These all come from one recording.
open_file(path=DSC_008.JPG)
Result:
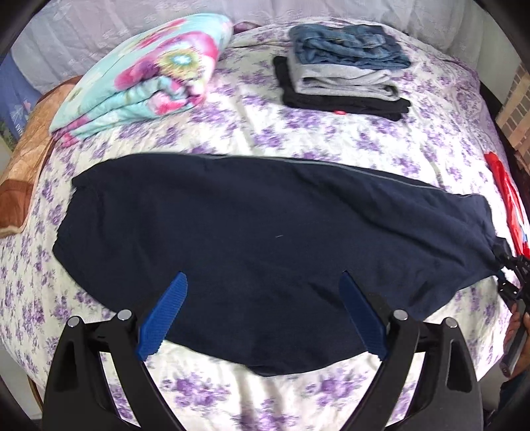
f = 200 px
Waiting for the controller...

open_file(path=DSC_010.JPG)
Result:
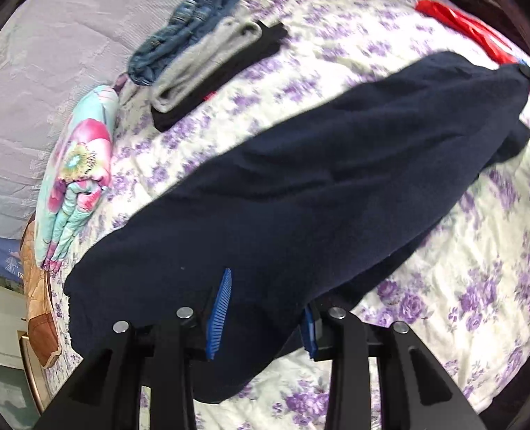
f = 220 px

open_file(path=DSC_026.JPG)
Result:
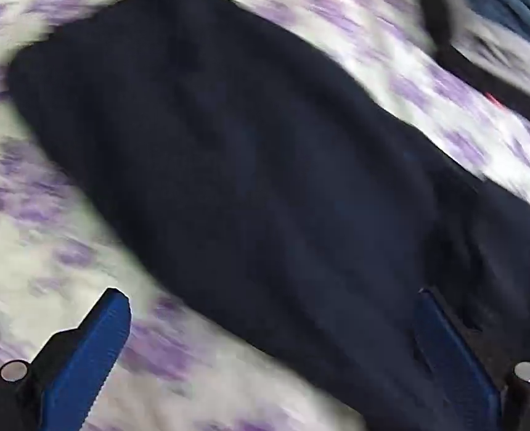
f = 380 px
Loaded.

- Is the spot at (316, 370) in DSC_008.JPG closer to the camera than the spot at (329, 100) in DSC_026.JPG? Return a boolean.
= True
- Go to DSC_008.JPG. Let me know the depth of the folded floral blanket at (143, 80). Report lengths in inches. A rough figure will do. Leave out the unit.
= 10
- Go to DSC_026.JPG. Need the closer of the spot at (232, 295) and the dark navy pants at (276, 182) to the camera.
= spot at (232, 295)
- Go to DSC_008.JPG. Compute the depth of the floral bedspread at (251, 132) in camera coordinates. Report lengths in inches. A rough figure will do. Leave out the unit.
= 11
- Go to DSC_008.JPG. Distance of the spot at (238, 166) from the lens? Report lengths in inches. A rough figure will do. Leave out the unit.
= 9
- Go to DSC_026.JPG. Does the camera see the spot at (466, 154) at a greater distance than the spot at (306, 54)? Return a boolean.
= True
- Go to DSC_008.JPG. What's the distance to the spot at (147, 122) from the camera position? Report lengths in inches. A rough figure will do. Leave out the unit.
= 12
